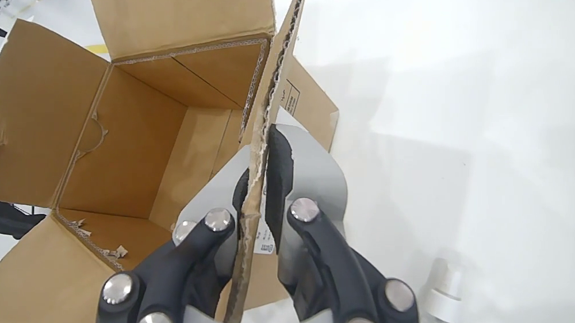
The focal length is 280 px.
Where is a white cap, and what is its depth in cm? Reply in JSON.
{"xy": [442, 303], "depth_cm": 21.6}
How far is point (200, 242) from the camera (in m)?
0.080
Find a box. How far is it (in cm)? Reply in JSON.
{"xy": [115, 145], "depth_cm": 40.8}
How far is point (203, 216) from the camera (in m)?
0.091
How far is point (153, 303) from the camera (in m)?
0.064
